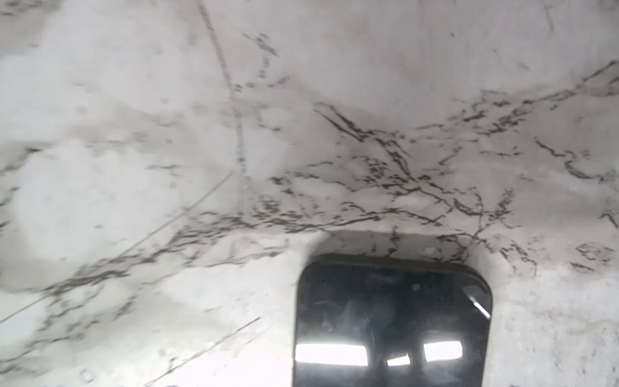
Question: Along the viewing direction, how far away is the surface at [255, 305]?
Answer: The distance between the lens and the surface at [255, 305] is 0.153 metres.

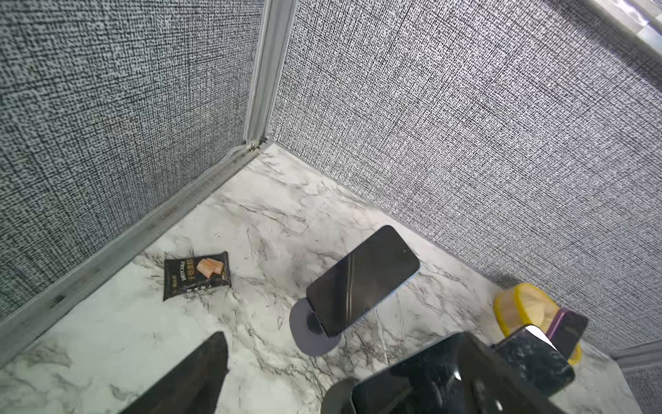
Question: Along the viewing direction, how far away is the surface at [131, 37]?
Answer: The distance between the lens and the surface at [131, 37] is 0.245 metres.

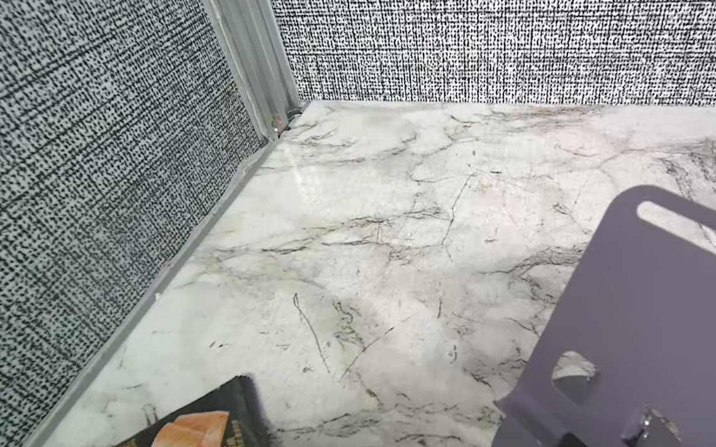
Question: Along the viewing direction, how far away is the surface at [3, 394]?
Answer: The distance between the lens and the surface at [3, 394] is 0.293 metres.

